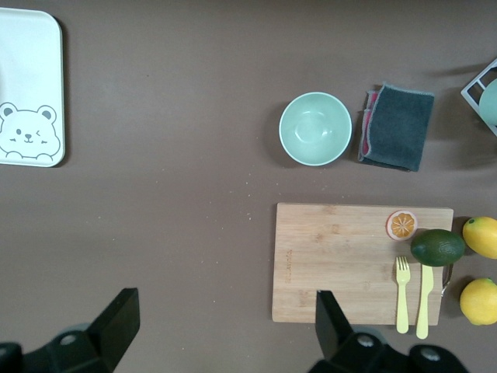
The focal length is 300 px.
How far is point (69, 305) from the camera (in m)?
0.60
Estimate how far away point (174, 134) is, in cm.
55.2
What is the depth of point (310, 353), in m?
0.62
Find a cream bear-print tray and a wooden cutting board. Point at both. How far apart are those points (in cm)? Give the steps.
Cream bear-print tray: at (31, 78), depth ~ 53.5 cm
Wooden cutting board: at (342, 265), depth ~ 57.3 cm
Difference across the image ~ 66.5 cm
Depth difference = 57.3 - 53.5 = 3.8 cm
Distance = sqrt(difference across the image**2 + depth difference**2) = sqrt(66.5**2 + 3.8**2) = 66.6 cm
